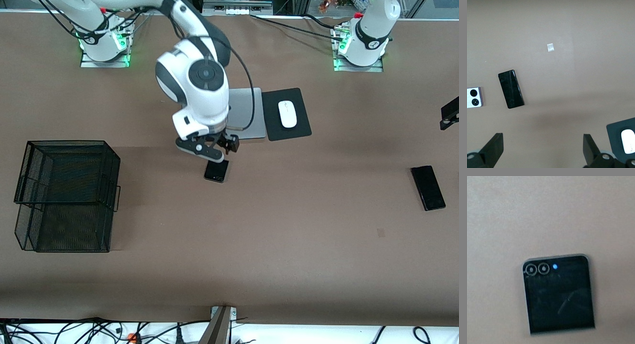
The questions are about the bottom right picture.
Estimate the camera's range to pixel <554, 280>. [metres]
0.320 m
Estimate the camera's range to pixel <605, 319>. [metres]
0.323 m
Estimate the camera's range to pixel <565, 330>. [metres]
0.325 m
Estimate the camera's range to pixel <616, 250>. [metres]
0.316 m
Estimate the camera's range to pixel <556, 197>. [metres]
0.315 m
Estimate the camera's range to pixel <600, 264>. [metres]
0.318 m
